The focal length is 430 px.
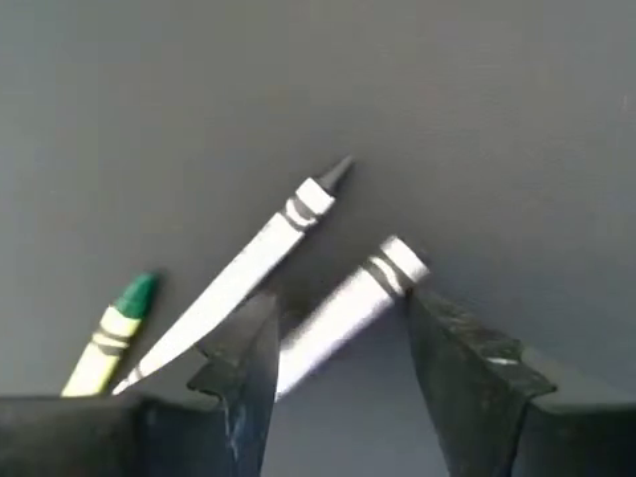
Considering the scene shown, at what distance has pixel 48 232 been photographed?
0.120 metres

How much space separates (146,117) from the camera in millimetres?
115

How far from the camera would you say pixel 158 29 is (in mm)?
113

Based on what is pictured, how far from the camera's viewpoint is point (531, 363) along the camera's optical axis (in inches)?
2.65

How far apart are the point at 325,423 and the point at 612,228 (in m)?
0.088

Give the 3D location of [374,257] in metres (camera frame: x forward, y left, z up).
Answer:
(0.111, -0.014, -0.005)

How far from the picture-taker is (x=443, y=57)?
107mm

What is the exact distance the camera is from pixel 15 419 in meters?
0.033

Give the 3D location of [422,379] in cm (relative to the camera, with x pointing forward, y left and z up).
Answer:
(9.7, -2.3, -3.1)

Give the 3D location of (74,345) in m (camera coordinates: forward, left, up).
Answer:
(0.122, 0.070, -0.031)

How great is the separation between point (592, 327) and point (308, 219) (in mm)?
76

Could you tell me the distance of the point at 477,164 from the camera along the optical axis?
10.8 cm

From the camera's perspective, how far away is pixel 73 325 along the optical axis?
122mm

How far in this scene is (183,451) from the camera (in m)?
0.044

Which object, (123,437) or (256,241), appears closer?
(123,437)

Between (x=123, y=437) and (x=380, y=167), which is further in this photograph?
(x=380, y=167)

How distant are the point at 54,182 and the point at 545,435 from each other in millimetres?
128

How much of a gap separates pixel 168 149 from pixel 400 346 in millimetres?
81

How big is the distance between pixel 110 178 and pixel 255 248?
0.047 metres

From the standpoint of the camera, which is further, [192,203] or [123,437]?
[192,203]

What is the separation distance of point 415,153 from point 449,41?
28 millimetres
